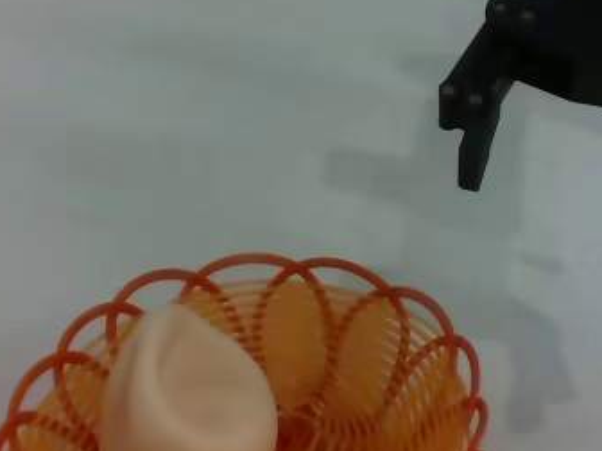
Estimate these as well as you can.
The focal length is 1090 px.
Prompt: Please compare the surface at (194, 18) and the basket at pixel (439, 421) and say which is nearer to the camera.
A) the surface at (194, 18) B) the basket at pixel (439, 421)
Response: B

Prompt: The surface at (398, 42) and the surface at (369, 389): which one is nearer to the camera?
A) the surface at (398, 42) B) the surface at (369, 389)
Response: B

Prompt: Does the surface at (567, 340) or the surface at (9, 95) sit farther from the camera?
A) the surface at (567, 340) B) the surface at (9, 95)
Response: B

